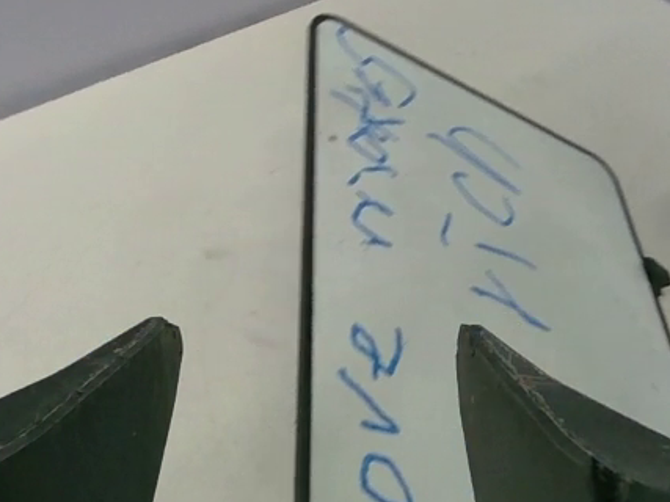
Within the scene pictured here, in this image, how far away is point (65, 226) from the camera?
575 mm

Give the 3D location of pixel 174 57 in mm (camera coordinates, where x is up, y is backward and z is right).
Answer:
(204, -719, -169)

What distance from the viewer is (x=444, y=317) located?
365mm

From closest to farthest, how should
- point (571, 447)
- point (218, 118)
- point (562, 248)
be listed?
1. point (571, 447)
2. point (562, 248)
3. point (218, 118)

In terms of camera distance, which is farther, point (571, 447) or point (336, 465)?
point (336, 465)

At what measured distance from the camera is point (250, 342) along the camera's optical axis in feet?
1.67

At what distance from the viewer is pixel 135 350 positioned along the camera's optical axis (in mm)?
122

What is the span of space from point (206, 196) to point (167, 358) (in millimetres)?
466

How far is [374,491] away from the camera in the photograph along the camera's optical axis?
281 mm

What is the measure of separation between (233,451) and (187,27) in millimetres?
467

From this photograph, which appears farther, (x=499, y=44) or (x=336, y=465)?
(x=499, y=44)

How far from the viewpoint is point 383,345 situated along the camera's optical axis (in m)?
0.33

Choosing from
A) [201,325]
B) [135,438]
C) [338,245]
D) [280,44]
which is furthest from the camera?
[280,44]

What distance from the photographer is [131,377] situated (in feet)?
0.39

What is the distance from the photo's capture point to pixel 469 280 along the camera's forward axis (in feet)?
1.29

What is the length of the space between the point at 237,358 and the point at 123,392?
39.1cm

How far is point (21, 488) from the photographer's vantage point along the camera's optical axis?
0.08 metres

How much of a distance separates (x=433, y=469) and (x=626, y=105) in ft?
1.67

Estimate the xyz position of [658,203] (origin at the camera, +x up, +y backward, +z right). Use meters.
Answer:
(0.042, -0.598, 0.286)

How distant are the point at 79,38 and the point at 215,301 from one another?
31.7 cm

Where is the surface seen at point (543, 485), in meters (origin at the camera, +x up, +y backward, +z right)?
(-0.029, -0.084, 0.026)

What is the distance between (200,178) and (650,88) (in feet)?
1.53

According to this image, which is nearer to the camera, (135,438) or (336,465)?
(135,438)
